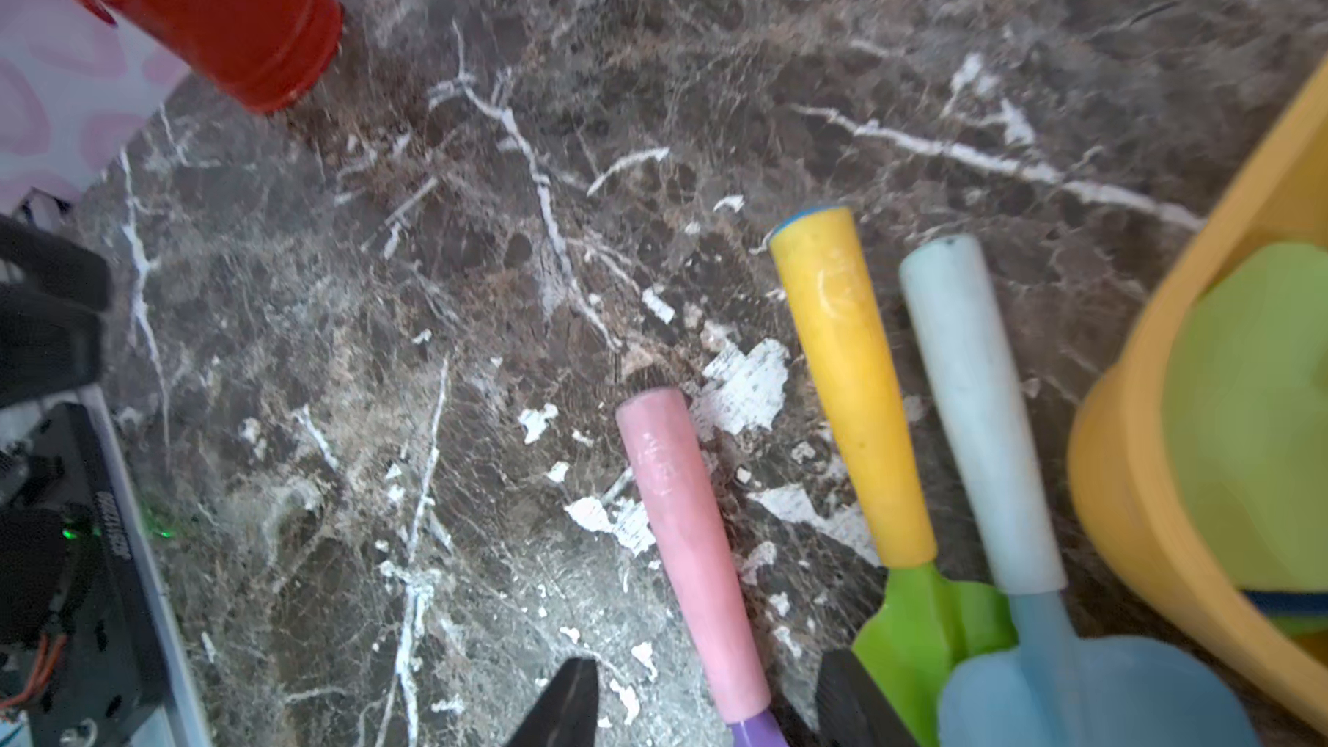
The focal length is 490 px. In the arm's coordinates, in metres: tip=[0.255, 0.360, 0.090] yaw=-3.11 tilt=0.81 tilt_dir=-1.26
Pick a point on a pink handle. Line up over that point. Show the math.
Pink handle: at (653, 417)
Going straight down, the gripper lands at: (757, 643)
Error right in the image: about -0.030 m
Error up in the image: about 0.066 m
Image right, in the arm's axes = (cos(yaw), sin(yaw)) = (cos(-3.11), sin(-3.11)) = (-1.000, -0.032)
Image up, in the arm's axes = (-sin(yaw), cos(yaw)) = (0.032, -1.000)
Move = error right * image right + error up * image up = -0.030 * (-1.000, -0.032) + 0.066 * (0.032, -1.000) = (0.032, -0.065) m
Target = tip + move = (0.255, 0.360) + (0.032, -0.065) = (0.287, 0.295) m
Length of the move = sqrt(0.032^2 + (-0.065)^2) = 0.072 m
Lined up before moving (within 0.02 m)? 0.072 >= 0.02, so no
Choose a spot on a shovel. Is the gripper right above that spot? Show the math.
Shovel: at (1097, 739)
Going straight down, the gripper lands at: (757, 643)
Error right in the image: about 0.090 m
Error up in the image: about -0.018 m
Image right, in the arm's axes = (cos(yaw), sin(yaw)) = (cos(-3.11), sin(-3.11)) = (-1.000, -0.032)
Image up, in the arm's axes = (-sin(yaw), cos(yaw)) = (0.032, -1.000)
Move = error right * image right + error up * image up = 0.090 * (-1.000, -0.032) + (-0.018) * (0.032, -1.000) = (-0.091, 0.015) m
Target = tip + move = (0.255, 0.360) + (-0.091, 0.015) = (0.164, 0.375) m
Length of the move = sqrt((-0.091)^2 + 0.015^2) = 0.092 m
Lined up (within 0.02 m)? 0.092 >= 0.02, so no
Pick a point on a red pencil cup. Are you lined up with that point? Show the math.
Red pencil cup: at (251, 20)
Going straight down, the gripper lands at: (757, 643)
Error right in the image: about -0.279 m
Error up in the image: about 0.299 m
Image right, in the arm's axes = (cos(yaw), sin(yaw)) = (cos(-3.11), sin(-3.11)) = (-1.000, -0.032)
Image up, in the arm's axes = (-sin(yaw), cos(yaw)) = (0.032, -1.000)
Move = error right * image right + error up * image up = -0.279 * (-1.000, -0.032) + 0.299 * (0.032, -1.000) = (0.289, -0.290) m
Target = tip + move = (0.255, 0.360) + (0.289, -0.290) = (0.544, 0.070) m
Length of the move = sqrt(0.289^2 + (-0.290)^2) = 0.409 m
Lined up (within 0.02 m)? 0.409 >= 0.02, so no
